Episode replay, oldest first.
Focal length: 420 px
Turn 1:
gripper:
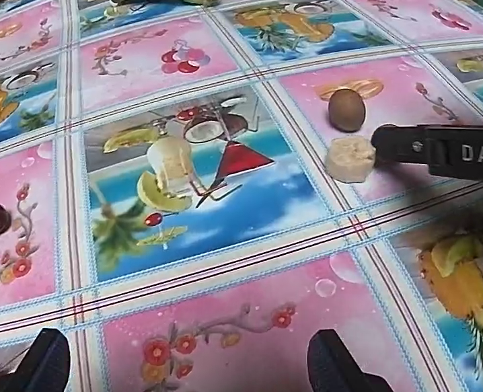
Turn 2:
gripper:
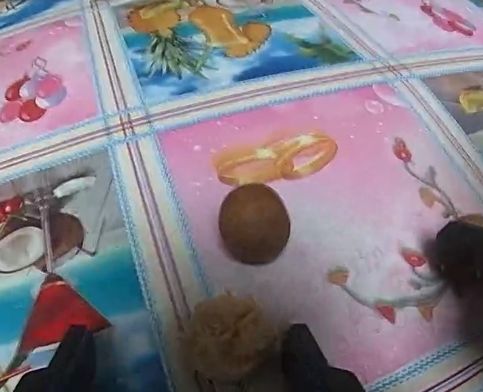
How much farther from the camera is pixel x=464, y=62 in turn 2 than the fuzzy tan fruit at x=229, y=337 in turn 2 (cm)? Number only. 11.8
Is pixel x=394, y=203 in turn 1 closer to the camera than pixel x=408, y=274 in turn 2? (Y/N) N
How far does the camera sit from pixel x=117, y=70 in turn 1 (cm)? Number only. 32.7
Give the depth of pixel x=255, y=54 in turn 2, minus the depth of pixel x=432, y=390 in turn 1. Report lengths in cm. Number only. 7.2
